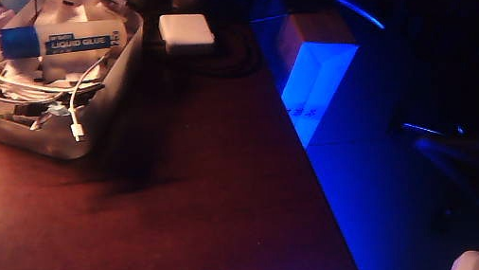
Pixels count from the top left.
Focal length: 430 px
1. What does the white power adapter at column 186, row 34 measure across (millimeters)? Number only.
84
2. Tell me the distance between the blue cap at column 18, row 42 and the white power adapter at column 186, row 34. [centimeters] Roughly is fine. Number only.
26
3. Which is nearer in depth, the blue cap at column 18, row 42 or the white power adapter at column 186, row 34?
blue cap
